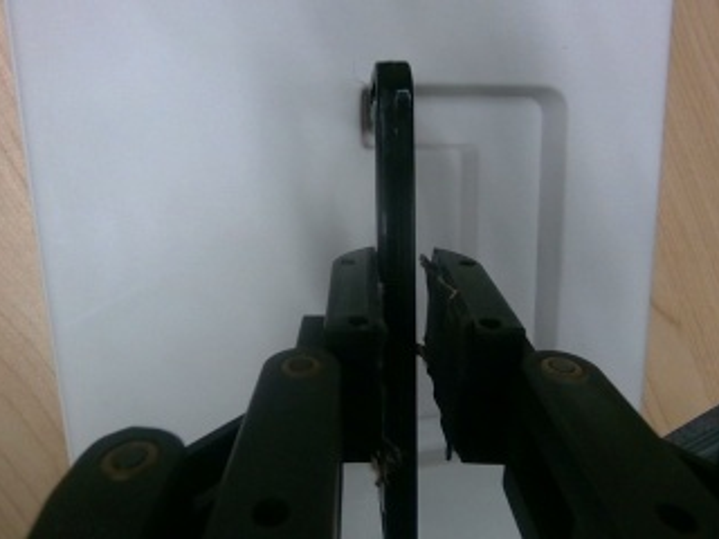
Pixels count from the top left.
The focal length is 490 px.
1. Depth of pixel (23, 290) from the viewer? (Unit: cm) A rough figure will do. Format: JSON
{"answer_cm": 15}
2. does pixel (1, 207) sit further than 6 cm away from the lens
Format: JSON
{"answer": true}
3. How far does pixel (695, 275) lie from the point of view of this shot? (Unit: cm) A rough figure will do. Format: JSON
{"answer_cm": 19}
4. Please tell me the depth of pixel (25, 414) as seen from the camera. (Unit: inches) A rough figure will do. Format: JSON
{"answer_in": 6}
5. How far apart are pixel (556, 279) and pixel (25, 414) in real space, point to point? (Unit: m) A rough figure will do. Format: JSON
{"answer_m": 0.18}
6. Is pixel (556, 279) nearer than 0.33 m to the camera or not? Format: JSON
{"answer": true}
